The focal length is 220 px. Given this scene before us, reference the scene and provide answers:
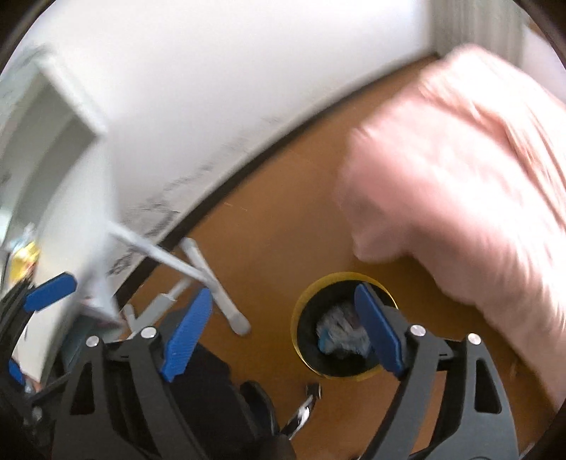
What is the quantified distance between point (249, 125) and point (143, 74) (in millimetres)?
514

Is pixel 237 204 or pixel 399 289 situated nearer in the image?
pixel 399 289

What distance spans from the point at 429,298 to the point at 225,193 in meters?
0.958

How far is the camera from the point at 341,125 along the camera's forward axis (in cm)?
106.6

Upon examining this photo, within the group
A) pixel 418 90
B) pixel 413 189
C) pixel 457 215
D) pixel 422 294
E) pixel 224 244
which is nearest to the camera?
pixel 457 215

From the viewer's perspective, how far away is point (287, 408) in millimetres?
546

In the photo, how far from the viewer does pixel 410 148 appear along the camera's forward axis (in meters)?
0.370

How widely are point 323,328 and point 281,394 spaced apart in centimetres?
28.2

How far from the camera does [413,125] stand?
401 millimetres

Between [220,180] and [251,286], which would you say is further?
[220,180]

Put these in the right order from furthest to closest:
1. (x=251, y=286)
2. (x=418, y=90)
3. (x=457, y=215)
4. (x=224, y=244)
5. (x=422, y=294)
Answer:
(x=224, y=244), (x=251, y=286), (x=422, y=294), (x=418, y=90), (x=457, y=215)

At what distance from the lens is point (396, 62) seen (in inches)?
43.99

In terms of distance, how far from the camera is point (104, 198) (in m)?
0.191

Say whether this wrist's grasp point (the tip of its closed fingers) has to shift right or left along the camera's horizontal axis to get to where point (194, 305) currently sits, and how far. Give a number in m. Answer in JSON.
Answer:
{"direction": "left", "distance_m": 0.043}

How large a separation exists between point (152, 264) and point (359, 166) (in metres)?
1.011

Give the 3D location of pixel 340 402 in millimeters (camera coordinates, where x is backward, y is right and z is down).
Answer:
(-522, 179, 543)

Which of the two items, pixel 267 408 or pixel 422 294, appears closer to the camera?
pixel 267 408

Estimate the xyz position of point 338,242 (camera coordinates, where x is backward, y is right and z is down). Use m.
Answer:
(-0.773, 0.198, 0.036)

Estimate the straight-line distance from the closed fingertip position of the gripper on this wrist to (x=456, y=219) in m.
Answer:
0.325

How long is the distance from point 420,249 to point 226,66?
843 millimetres

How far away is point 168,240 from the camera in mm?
926

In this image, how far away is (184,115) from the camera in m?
0.644

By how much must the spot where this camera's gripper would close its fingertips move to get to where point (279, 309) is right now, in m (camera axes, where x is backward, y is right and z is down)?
(-0.590, -0.017, 0.229)

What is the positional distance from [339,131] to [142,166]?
0.956 metres

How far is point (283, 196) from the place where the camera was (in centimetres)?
93.3

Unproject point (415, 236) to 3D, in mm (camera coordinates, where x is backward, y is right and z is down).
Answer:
(-347, 242, 6)

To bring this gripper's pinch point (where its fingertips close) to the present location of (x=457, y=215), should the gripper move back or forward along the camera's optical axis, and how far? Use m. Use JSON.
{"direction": "forward", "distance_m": 0.148}
